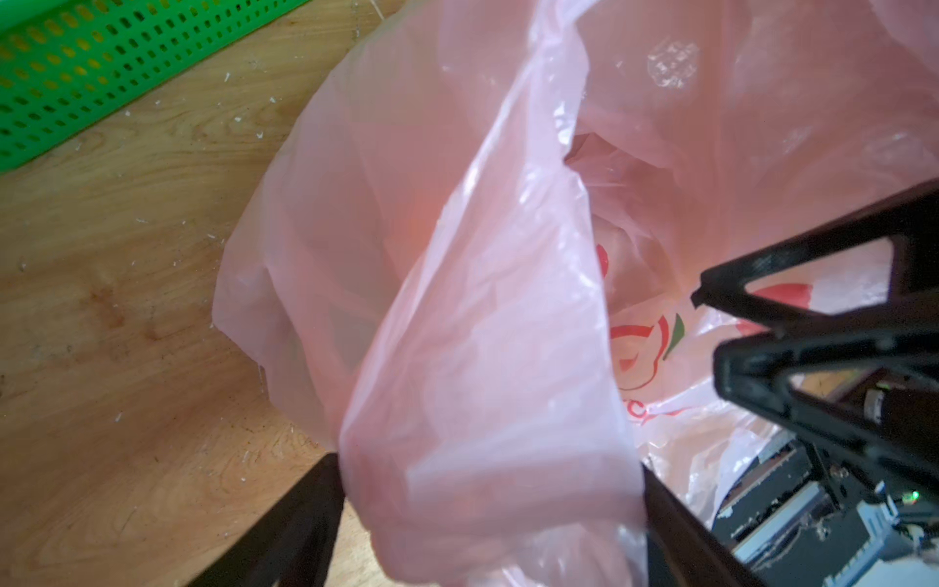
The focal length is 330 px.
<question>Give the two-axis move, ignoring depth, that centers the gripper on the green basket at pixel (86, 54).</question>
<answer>Go 205mm to the left and 111mm up.</answer>
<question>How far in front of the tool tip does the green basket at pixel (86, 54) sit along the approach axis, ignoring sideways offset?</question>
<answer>148mm more.</answer>
